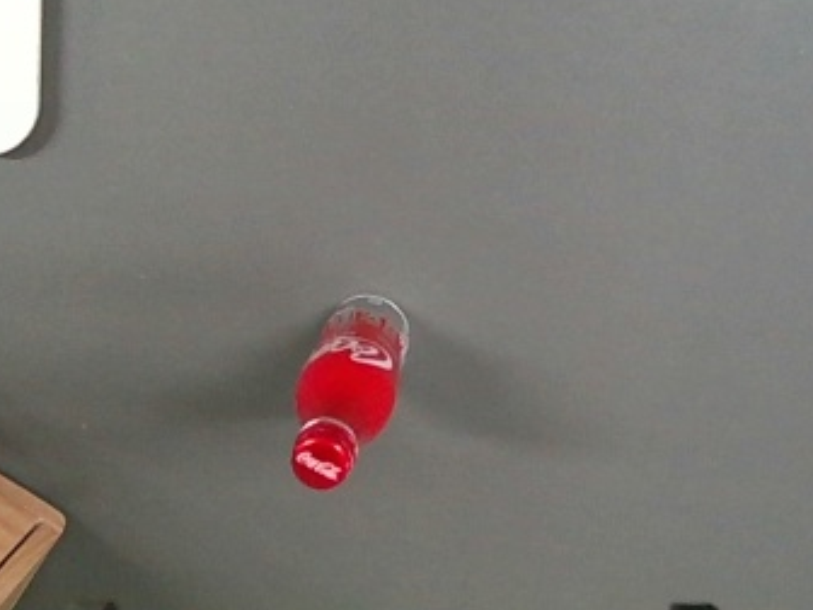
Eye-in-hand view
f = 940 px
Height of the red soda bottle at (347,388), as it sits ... 18.2 cm
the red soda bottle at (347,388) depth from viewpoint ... 47.8 cm
